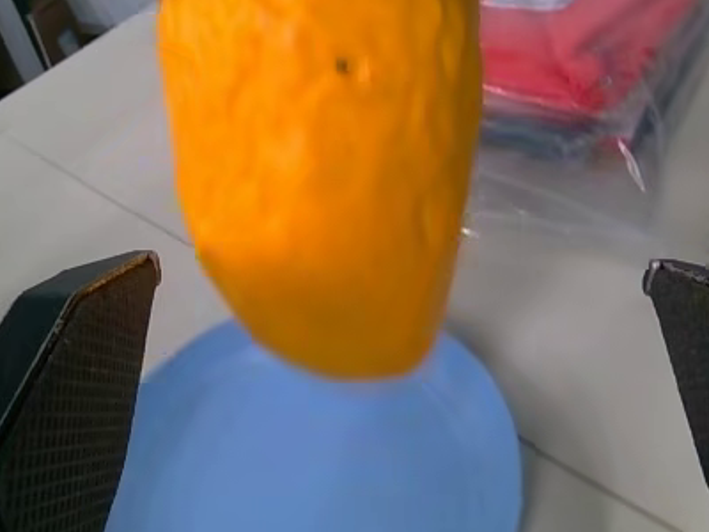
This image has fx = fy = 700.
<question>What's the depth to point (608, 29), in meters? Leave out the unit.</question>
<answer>0.427</answer>
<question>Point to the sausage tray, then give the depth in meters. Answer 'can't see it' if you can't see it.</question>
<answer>can't see it</answer>
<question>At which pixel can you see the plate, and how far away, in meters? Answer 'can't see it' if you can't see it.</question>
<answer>(309, 525), 0.303 m</answer>
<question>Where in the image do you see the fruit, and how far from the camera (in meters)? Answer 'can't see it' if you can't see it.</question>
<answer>(327, 137), 0.092 m</answer>
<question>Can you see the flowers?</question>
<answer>no</answer>
